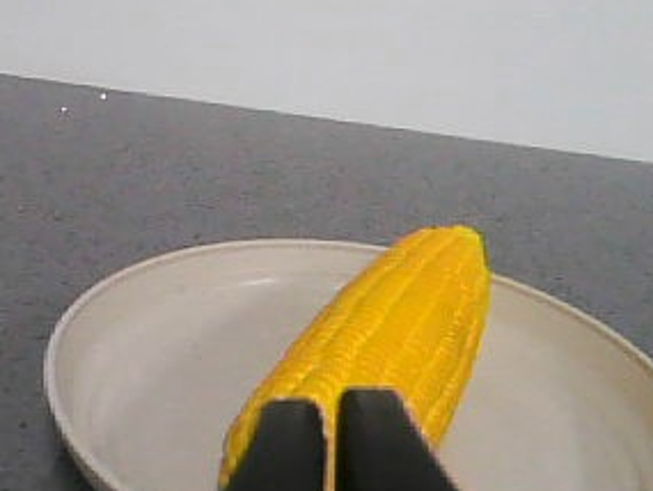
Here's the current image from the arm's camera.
Out of the spot at (x=40, y=416) and the spot at (x=392, y=432), which is closer in?
Answer:
the spot at (x=392, y=432)
What is the depth value of the spot at (x=216, y=106)?
Answer:
~65.4 centimeters
What distance is the corn at (x=386, y=336) from the camera at?
Answer:
~33.0 centimeters
Estimate how far from the lens the beige plate at (x=603, y=441) is.
Answer:
~36.2 centimeters
distance from camera to the spot at (x=53, y=375)?
Answer:
~31.9 centimeters
Tell me which of the spot at (x=26, y=212) and the spot at (x=101, y=3) sits nearer to the lens.
Answer:
the spot at (x=26, y=212)
Camera distance of the spot at (x=90, y=184)?
Answer:
~52.6 centimeters
Please compute the straight-line distance between the corn at (x=386, y=336) and the beige plate at (x=603, y=441).
Answer:
~8.5 centimeters
